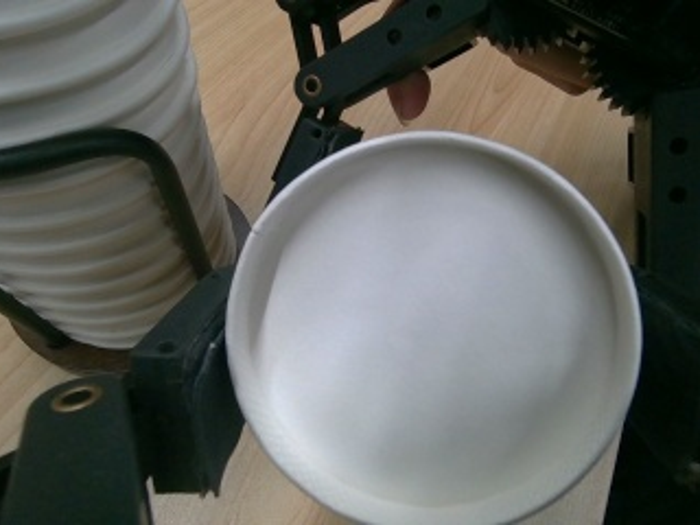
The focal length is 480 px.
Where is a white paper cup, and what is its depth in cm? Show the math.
Location: (434, 311)
Edges: (228, 328), (639, 328)
Size in the image = 639 - 228 = 411 px
Physical size ≈ 6.4 cm
Distance = focal length × physical size / size in the image = 480 × 6.4 / 411 = 7.5 cm
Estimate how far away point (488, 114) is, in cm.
31.8
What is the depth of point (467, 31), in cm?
10.6
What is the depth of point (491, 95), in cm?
32.9
